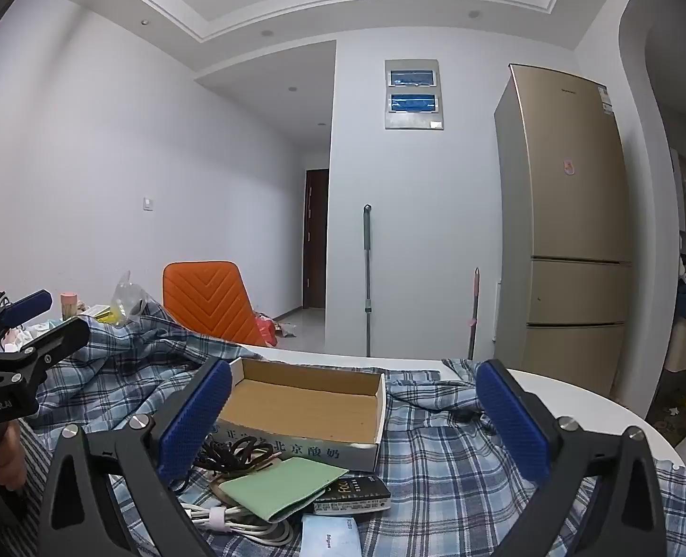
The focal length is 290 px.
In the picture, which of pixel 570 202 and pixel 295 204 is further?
pixel 295 204

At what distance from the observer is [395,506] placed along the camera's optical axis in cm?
20.1

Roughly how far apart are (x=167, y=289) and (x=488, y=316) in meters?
1.485

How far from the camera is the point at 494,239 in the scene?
4.443 feet

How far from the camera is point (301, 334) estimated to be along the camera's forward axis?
10.675 feet

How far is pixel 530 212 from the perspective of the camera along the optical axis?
88.7cm

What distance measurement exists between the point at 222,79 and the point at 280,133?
157.6 cm

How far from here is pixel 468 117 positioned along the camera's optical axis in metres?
1.320

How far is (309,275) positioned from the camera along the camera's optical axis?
14.674 ft

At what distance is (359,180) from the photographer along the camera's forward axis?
1523 millimetres

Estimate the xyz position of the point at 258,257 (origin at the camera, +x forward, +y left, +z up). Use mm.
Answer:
(3233, 968, 242)

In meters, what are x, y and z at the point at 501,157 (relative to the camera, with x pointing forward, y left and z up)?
(1.228, -0.808, 0.620)

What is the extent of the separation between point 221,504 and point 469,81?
193.8cm

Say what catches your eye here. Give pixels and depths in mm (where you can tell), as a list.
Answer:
- dark packet (357, 497): 188 mm
- round white table (589, 405)
- pale blue tissue pack (331, 546)
- flat green wallet (282, 485): 197 mm

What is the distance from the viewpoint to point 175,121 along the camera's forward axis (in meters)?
1.735

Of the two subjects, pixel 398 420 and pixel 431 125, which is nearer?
pixel 398 420

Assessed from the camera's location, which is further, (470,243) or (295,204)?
(295,204)

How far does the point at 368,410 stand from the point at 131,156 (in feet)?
6.643
